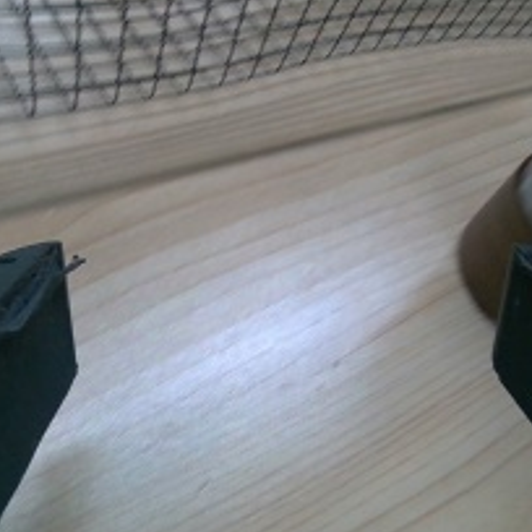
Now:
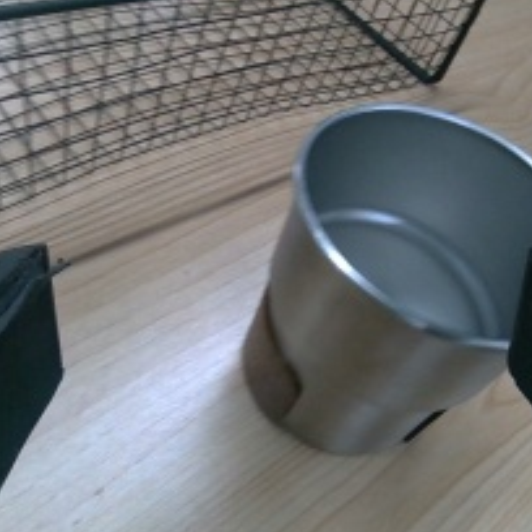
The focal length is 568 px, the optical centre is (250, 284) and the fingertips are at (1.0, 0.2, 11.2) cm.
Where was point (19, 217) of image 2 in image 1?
[229, 99]
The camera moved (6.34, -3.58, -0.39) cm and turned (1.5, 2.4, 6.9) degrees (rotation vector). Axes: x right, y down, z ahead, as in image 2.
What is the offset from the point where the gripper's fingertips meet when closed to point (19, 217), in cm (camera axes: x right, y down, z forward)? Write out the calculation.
In image 1: (229, 99)
Lens distortion: small
Without the rotation = (229, 99) rotated by (-1.5, -2.4, -6.9) degrees = (184, 120)
Parallax in x = 184 - 19 = 165 px
Pixels from centre = 184 - 250 = -66 px
Depth = (focal length × move right - pixels from centre × move ahead) / parallax = (568 × 6.34 - (-66) × (-0.39)) / 165 = (3601.12 - 25.74) / 165 = 3575.38 / 165 = 21.7 cm
Right of the camera = (x - centre x) × depth / focal length = (19 - 250) × 21.7 / 568 = -8.8 cm
Down from the camera = (y - centre y) × depth / focal length = (217 - 284) × 21.7 / 568 = -2.6 cm
Offset = (right, down, depth) - fingertips = (-8.8, -2.6, 21.7) - (1.0, 0.2, 11.2) = (-9.8, -2.8, 10.5) cm
If I closed now, would that point be between the fingertips? no
